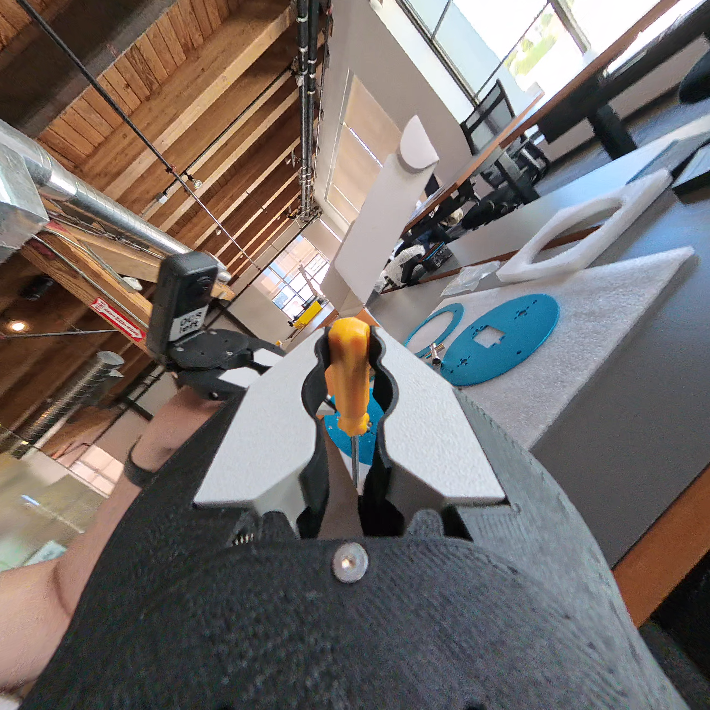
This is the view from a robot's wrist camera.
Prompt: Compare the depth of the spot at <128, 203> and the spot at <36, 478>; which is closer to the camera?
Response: spot at <36, 478>

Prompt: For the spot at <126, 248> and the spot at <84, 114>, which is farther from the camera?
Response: spot at <126, 248>

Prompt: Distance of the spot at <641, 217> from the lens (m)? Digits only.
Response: 0.26

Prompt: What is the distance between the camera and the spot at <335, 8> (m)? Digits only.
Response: 3.64

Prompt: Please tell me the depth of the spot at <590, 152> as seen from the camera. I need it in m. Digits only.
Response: 2.69

